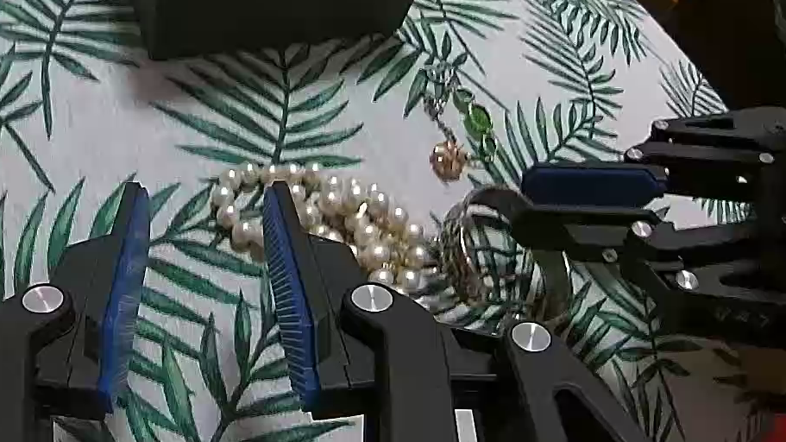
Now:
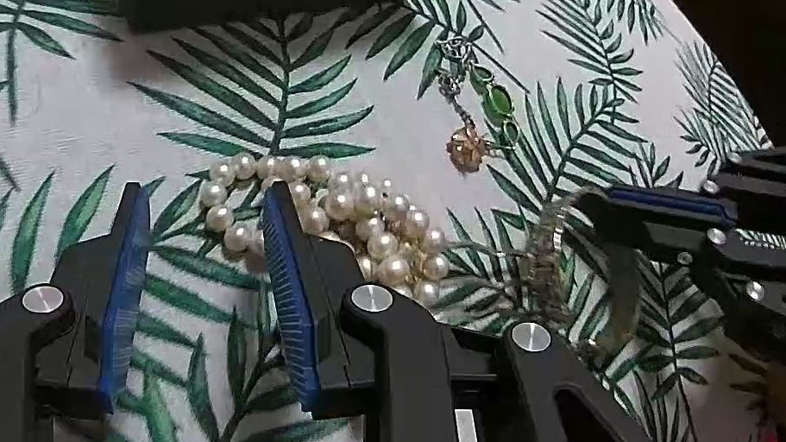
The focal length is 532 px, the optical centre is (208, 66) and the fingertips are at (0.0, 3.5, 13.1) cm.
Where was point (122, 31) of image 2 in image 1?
[143, 59]
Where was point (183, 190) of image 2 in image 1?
[196, 193]
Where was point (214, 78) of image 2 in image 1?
[223, 100]
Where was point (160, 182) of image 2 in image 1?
[176, 187]
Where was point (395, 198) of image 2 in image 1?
[378, 195]
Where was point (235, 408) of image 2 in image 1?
[242, 380]
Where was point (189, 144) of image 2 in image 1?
[202, 155]
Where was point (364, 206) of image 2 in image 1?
[351, 203]
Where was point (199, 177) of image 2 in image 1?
[210, 182]
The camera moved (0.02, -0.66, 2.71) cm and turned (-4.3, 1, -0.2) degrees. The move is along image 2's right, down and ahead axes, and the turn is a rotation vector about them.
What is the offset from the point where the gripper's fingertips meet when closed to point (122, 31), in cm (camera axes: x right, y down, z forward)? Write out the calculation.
In image 1: (143, 59)
Lens distortion: small
Without the rotation = (143, 59) rotated by (4.3, -1, 0.2) degrees = (133, 19)
Disparity in y = 19 − 31 = -12 px
Pixels from centre = 19 − 66 = -47 px
Depth = (focal length × move down − pixels from centre × move ahead) ÷ disparity = (532 × (-0.66) − (-47) × 2.71) ÷ (-12) = (-351.12 − (-127.37)) ÷ (-12) = -223.75 ÷ (-12) = 18.6 cm
Right of the camera = (x − centre x) × depth ÷ focal length = (122 − 208) × 18.6 ÷ 532 = -3.0 cm
Down from the camera = (y − centre y) × depth ÷ focal length = (31 − 66) × 18.6 ÷ 532 = -1.2 cm
From the fingertips = (right, down, depth) − fingertips = (-3.0, -1.2, 18.6) − (0.0, 3.5, 13.1) = (-3.0, -4.7, 5.5) cm
Would the fingertips close on that exact spot? no
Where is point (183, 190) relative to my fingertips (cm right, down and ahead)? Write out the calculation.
In image 1: (196, 193)
Lens distortion: small
Without the rotation = (196, 193) rotated by (4.3, -1, 0.2) degrees = (187, 151)
Disparity in y = 151 − 190 = -39 px
Pixels from centre = 151 − 66 = 85 px
Depth = (focal length × move down − pixels from centre × move ahead) ÷ disparity = (532 × (-0.66) − 85 × 2.71) ÷ (-39) = (-351.12 − 230.35) ÷ (-39) = -581.47 ÷ (-39) = 14.9 cm
Right of the camera = (x − centre x) × depth ÷ focal length = (183 − 208) × 14.9 ÷ 532 = -0.7 cm
Down from the camera = (y − centre y) × depth ÷ focal length = (190 − 66) × 14.9 ÷ 532 = 3.5 cm
From the fingertips = (right, down, depth) − fingertips = (-0.7, 3.5, 14.9) − (0.0, 3.5, 13.1) = (-0.7, 0.0, 1.8) cm
Would the fingertips close on that exact spot? no
